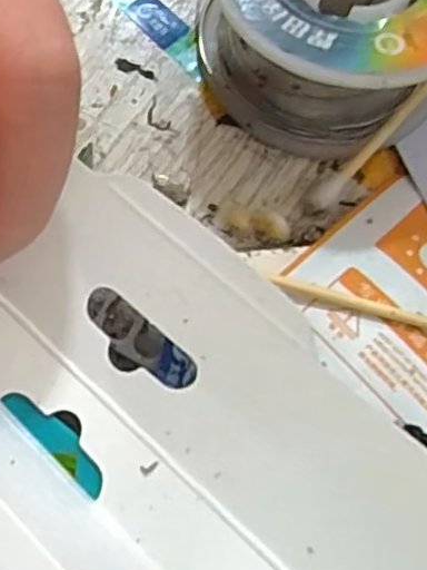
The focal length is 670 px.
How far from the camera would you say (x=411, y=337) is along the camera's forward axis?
0.13 metres

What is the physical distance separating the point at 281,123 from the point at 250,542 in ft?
0.26

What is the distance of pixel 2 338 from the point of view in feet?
0.38

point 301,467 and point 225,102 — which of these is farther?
point 225,102

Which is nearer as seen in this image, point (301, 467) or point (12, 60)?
point (12, 60)

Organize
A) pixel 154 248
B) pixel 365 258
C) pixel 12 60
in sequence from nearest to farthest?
pixel 12 60 → pixel 154 248 → pixel 365 258

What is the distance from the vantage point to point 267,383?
0.11 meters

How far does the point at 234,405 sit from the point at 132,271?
0.03 meters

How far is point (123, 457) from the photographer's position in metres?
0.12

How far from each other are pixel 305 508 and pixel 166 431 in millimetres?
24

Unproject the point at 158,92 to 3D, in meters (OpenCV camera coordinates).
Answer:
(-0.013, -0.044, 0.147)

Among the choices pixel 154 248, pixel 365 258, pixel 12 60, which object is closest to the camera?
pixel 12 60

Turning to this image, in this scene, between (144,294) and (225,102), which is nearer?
(144,294)

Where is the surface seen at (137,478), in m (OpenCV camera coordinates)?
(-0.013, 0.030, 0.115)

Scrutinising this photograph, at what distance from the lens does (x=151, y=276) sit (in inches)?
4.47

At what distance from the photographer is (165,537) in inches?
4.47

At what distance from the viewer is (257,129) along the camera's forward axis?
5.72 inches

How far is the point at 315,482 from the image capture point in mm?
114

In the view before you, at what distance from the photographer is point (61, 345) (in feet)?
0.38

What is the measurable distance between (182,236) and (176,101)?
0.158 ft

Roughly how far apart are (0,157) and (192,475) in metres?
0.06

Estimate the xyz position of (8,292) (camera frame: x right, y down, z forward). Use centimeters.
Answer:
(-3.7, 0.1, 11.8)

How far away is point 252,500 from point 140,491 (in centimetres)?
1.8
